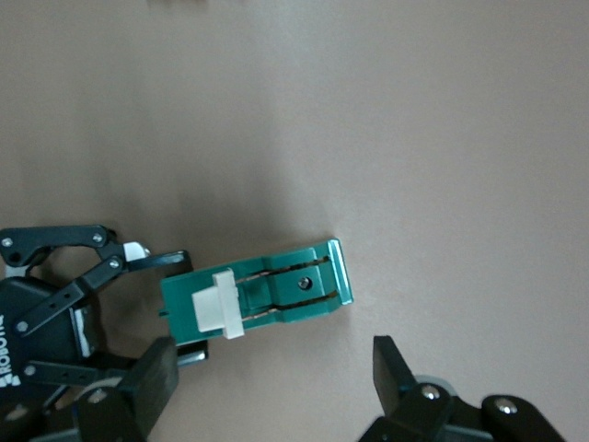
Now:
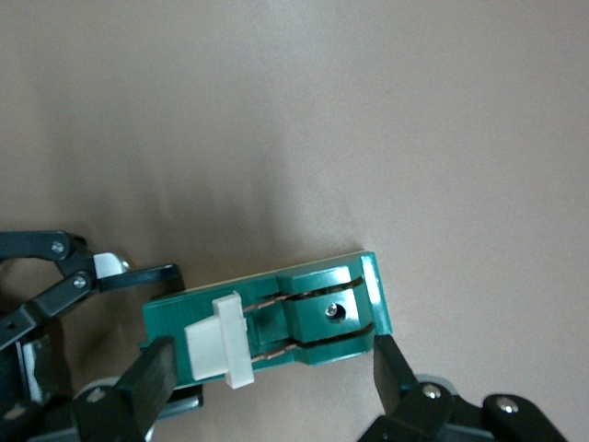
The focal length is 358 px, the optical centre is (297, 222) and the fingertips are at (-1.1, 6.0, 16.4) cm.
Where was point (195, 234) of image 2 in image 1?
[200, 226]
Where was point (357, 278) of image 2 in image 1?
[323, 257]
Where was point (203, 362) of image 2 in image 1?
[206, 319]
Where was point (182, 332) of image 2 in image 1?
[190, 298]
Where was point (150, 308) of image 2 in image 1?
[166, 282]
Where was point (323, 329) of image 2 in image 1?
[295, 295]
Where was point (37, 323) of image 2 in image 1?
[84, 294]
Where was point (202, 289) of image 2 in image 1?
[205, 269]
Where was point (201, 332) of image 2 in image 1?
[204, 297]
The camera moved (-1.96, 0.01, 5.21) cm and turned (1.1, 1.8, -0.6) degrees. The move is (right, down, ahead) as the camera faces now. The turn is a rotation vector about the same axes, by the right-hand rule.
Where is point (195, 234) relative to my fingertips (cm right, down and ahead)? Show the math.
Match in image 1: (200, 226)
Lens distortion: small
With the camera's turn undone = (200, 226) rotated by (-1.1, -1.8, 0.6) degrees = (188, 232)
Disparity in x = 188 - 195 = -7 px, too small to triangulate
Depth by eye ~ 20.3 cm
Right of the camera = (x - centre x) * depth / focal length = (195 - 297) * 20.3 / 358 = -5.8 cm
Down from the camera = (y - centre y) * depth / focal length = (234 - 222) * 20.3 / 358 = 0.7 cm
From the fingertips = (right, down, depth) - fingertips = (-5.8, 0.7, 20.3) - (-1.1, 6.0, 16.4) = (-4.7, -5.3, 3.9) cm
Would the fingertips close on that exact spot? no
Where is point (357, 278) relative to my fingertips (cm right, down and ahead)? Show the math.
Match in image 1: (323, 257)
Lens distortion: small
With the camera's turn undone = (323, 257) rotated by (-1.1, -1.8, 0.6) degrees = (311, 264)
Disparity in x = 311 - 357 = -46 px
Pixels from centre = 311 - 297 = 14 px
Depth = (focal length * move right - pixels from centre * move ahead) / disparity = (358 * (-1.96) - 14 * 5.21) / (-46) = (-701.68 - 72.94) / (-46) = -774.62 / (-46) = 16.8 cm
Right of the camera = (x - centre x) * depth / focal length = (357 - 297) * 16.8 / 358 = 2.8 cm
Down from the camera = (y - centre y) * depth / focal length = (278 - 222) * 16.8 / 358 = 2.6 cm
From the fingertips = (right, down, depth) - fingertips = (2.8, 2.6, 16.8) - (-1.1, 6.0, 16.4) = (3.9, -3.4, 0.4) cm
Would the fingertips close on that exact spot? no
